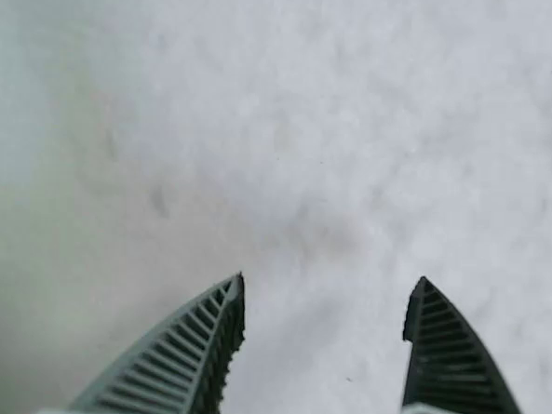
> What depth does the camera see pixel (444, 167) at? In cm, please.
I'd say 14.3 centimetres.
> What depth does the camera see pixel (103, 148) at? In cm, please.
I'd say 15.2 centimetres.
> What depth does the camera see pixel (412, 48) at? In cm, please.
I'd say 14.5 centimetres.
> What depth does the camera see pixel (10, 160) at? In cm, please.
I'd say 15.5 centimetres.
